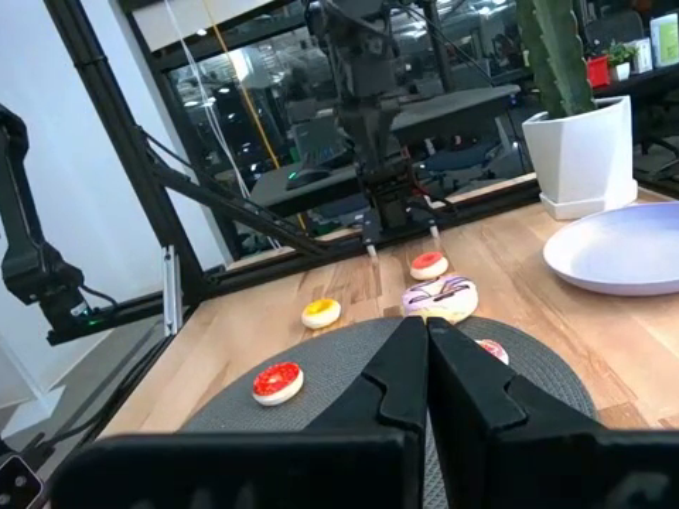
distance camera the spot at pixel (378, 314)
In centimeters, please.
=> 54.4 centimeters
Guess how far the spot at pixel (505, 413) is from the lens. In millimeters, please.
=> 60 millimeters
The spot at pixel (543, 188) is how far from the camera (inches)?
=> 25.5 inches
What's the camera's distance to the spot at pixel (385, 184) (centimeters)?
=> 73.0 centimeters
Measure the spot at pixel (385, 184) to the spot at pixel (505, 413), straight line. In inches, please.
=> 27.0 inches
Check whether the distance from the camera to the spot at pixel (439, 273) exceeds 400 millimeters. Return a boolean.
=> True
